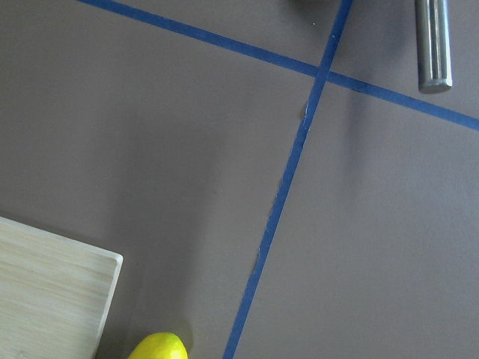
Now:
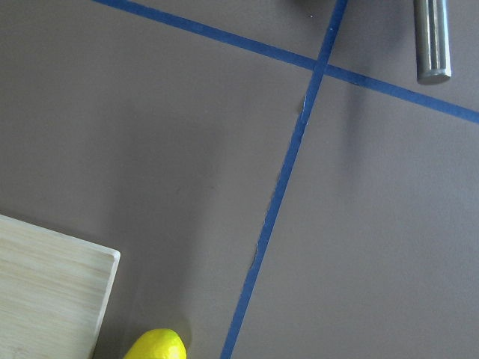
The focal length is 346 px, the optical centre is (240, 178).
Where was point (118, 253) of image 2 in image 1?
[121, 257]
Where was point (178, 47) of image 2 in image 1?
[181, 53]
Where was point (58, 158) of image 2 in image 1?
[61, 163]
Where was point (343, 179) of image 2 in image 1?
[344, 185]
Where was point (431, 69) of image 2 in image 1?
[432, 79]
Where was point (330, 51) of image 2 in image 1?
[332, 58]
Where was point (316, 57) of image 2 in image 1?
[318, 64]
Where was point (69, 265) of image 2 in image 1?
[72, 268]
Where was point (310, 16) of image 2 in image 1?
[313, 24]
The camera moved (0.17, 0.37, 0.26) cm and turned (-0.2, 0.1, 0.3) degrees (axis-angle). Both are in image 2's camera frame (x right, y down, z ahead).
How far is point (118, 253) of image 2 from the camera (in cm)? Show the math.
Same point in image 1: (121, 257)
Lens distortion: small
Corrected for the turn = (121, 257) rotated by (0.2, -0.1, -0.3) degrees = (121, 256)
Disparity in x = 121 − 118 = 3 px, too small to triangulate
Estimated depth ≈ 33.6 cm
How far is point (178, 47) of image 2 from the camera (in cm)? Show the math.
Same point in image 1: (181, 53)
Lens distortion: small
Corrected for the turn = (181, 53) rotated by (0.2, -0.1, -0.3) degrees = (180, 52)
Disparity in y = 52 − 47 = 5 px, too small to triangulate
Estimated depth ≈ 32.5 cm
